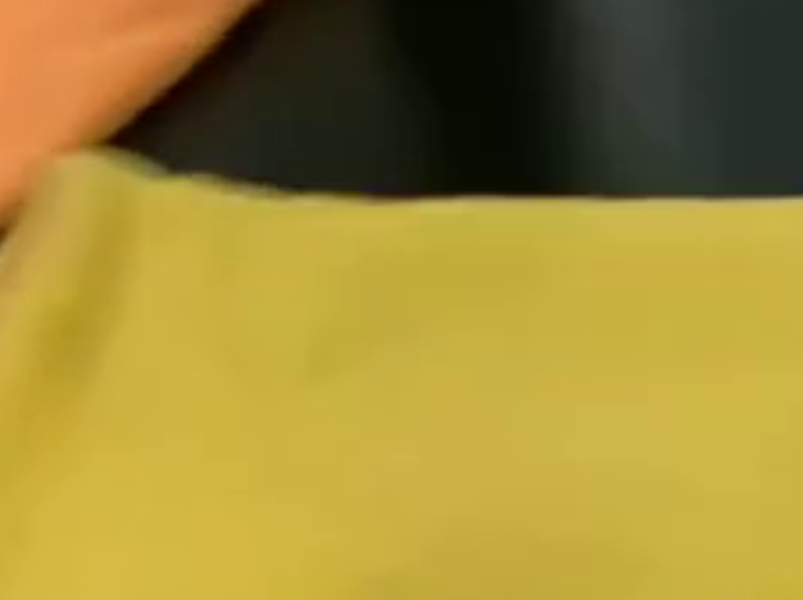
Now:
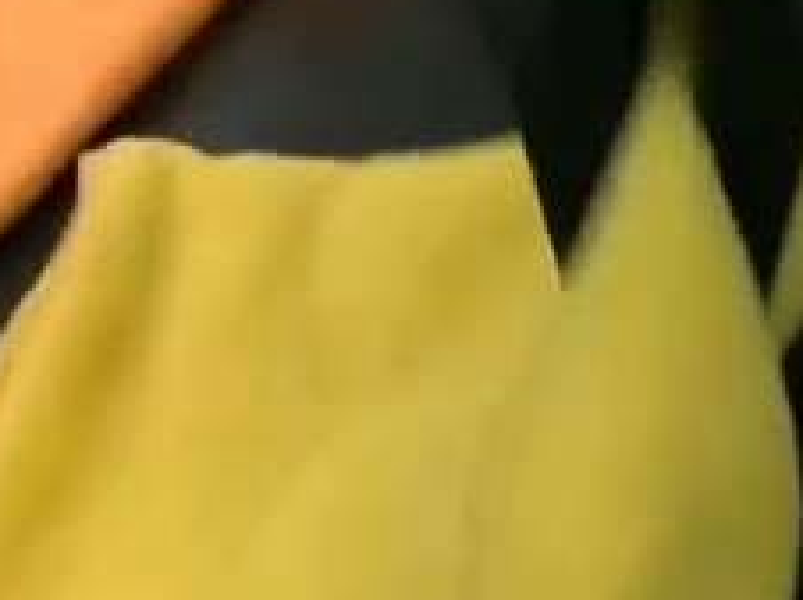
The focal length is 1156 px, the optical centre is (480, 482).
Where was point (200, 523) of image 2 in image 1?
[189, 528]
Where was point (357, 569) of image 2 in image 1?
[336, 575]
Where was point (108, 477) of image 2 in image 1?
[102, 481]
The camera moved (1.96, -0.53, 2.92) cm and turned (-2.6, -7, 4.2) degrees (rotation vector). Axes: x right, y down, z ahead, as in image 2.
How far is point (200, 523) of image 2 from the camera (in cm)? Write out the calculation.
Same point in image 1: (189, 528)
Lens distortion: small
With the camera's turn undone = (189, 528) rotated by (2.6, 7, -4.2) degrees = (338, 491)
Shift in x = 338 − 200 = 138 px
Pixels from centre = 338 − 480 = -142 px
Depth = (focal length × move right − pixels from centre × move ahead) ÷ shift = (1156 × 1.96 − (-142) × 2.92) ÷ 138 = (2265.76 − (-414.64)) ÷ 138 = 2680.4 ÷ 138 = 19.4 cm
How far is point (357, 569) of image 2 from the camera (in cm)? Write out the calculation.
Same point in image 1: (336, 575)
Lens distortion: small
With the camera's turn undone = (336, 575) rotated by (2.6, 7, -4.2) degrees = (483, 527)
Shift in x = 483 − 357 = 126 px
Pixels from centre = 483 − 480 = 3 px
Depth = (focal length × move right − pixels from centre × move ahead) ÷ shift = (1156 × 1.96 − 3 × 2.92) ÷ 126 = (2265.76 − 8.76) ÷ 126 = 2257 ÷ 126 = 17.9 cm
